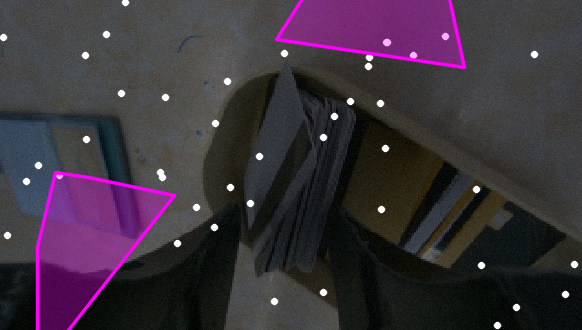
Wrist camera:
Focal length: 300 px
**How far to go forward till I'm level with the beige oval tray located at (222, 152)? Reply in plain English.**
That'd be 3 cm.

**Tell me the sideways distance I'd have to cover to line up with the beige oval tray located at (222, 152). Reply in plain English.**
Something like 3 cm to the left.

